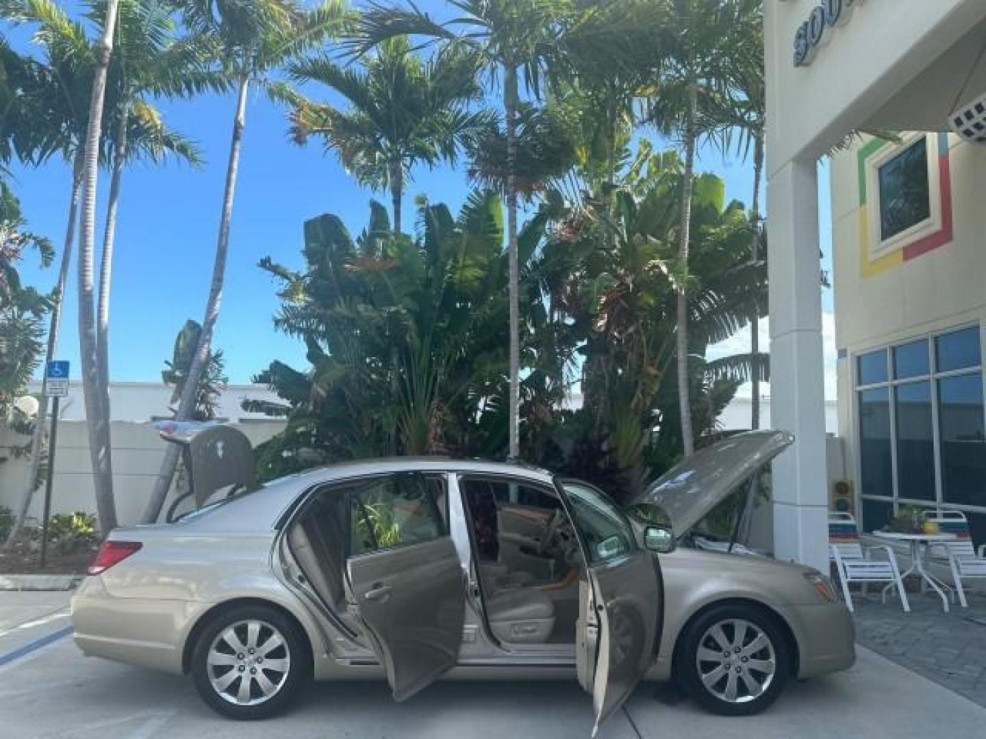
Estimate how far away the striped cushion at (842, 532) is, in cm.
877.3
